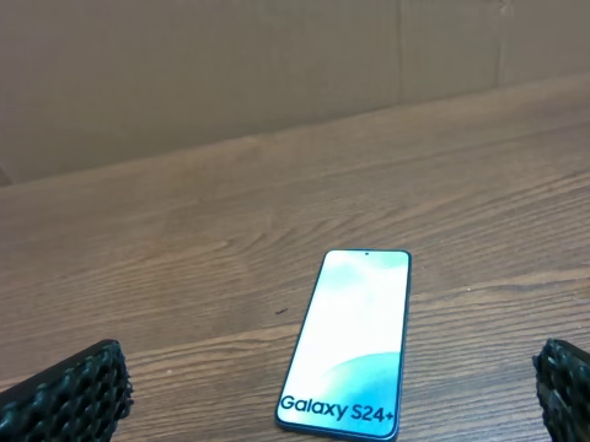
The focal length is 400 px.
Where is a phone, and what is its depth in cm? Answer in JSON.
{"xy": [338, 403], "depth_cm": 24.1}
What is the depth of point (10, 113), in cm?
56.0
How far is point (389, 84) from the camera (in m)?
0.59
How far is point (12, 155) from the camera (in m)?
0.59
